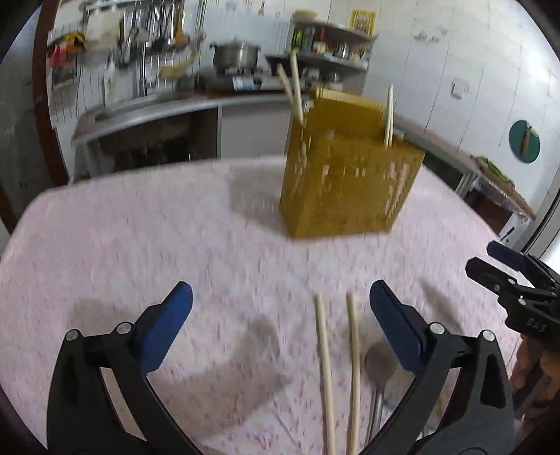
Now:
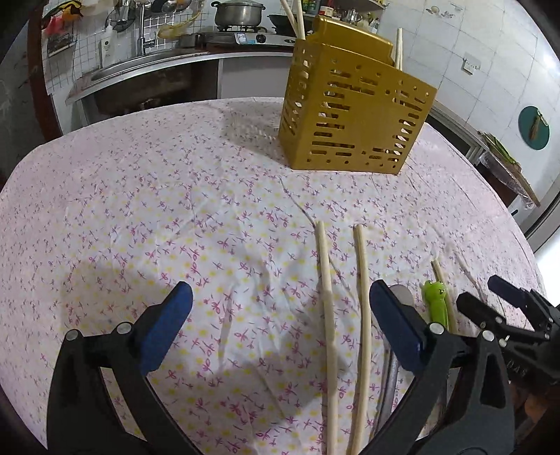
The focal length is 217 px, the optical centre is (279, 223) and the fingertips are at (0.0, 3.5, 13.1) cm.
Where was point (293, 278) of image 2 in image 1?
[297, 340]
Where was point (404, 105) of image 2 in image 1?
[393, 174]
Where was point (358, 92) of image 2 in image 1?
[351, 171]
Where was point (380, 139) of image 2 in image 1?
[372, 206]
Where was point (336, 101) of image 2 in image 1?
[331, 181]
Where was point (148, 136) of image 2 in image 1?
[160, 205]
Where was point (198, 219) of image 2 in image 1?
[218, 296]
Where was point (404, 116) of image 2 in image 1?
[394, 183]
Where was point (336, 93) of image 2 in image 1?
[331, 174]
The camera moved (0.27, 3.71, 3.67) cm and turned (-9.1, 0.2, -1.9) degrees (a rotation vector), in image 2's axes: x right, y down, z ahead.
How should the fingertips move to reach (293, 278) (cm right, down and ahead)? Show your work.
In image 1: (297, 340)
Lens distortion: too large to triangulate
Depth ≈ 14.3 cm
Right of the camera = (x - centre x) × depth / focal length = (293 - 279) × 14.3 / 217 = 0.9 cm
Down from the camera = (y - centre y) × depth / focal length = (278 - 223) × 14.3 / 217 = 3.6 cm
From the fingertips = (right, down, depth) - fingertips = (0.9, 3.6, 14.3) - (0.0, 3.5, 13.1) = (0.9, 0.1, 1.2) cm
If I closed now, would that point be between the fingertips? maybe
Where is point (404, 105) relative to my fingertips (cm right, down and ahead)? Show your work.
In image 1: (393, 174)
Lens distortion: too large to triangulate
Depth ≈ 17.3 cm
Right of the camera ≈ 13.0 cm
Down from the camera ≈ -12.3 cm
From the fingertips = (right, down, depth) - fingertips = (13.0, -12.3, 17.3) - (0.0, 3.5, 13.1) = (13.0, -15.8, 4.2) cm
If I closed now, would that point be between the fingertips? no
